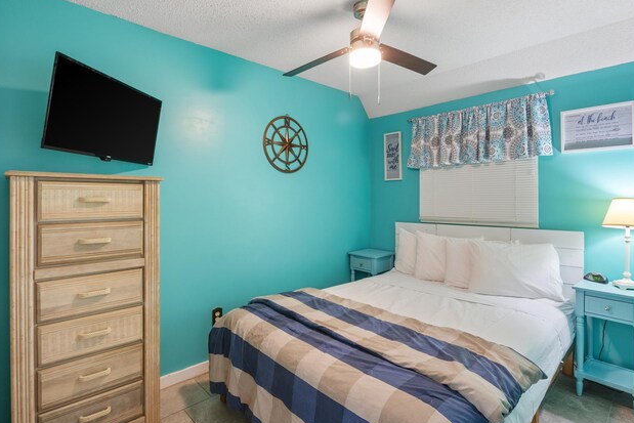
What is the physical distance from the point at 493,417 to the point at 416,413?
290 mm

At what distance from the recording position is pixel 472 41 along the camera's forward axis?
2.51 meters

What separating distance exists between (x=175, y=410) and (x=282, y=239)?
5.34ft

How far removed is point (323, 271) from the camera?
365cm

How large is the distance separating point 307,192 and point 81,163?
78.8 inches

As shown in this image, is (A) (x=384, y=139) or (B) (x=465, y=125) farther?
(A) (x=384, y=139)

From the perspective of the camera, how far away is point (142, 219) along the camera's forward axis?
1832 millimetres

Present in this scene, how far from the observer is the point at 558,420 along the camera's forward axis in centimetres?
205

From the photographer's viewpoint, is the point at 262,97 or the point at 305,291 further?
the point at 262,97

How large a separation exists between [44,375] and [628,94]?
411 centimetres

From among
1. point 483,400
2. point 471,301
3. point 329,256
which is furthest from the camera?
point 329,256

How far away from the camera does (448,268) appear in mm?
2928

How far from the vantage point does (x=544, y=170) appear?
2834 mm

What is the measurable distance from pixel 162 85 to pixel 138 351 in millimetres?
1854

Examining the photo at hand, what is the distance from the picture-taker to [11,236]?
143 centimetres

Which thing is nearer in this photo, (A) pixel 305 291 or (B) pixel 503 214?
(A) pixel 305 291

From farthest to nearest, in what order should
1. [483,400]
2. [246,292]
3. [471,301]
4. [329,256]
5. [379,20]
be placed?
[329,256]
[246,292]
[471,301]
[379,20]
[483,400]

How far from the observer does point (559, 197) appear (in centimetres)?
275

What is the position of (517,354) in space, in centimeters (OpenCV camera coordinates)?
(101, 72, 161)

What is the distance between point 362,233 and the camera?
162 inches

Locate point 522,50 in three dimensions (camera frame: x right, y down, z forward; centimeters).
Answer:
(169, -132, 263)

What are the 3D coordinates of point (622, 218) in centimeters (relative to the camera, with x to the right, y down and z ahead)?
(212, 5, 222)

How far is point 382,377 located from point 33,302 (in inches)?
64.3
